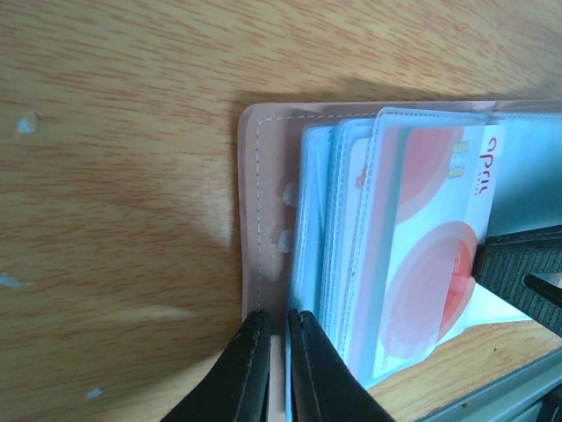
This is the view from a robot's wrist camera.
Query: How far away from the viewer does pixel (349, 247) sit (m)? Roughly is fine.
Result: Its depth is about 0.09 metres.
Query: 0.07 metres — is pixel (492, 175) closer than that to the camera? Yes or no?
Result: no
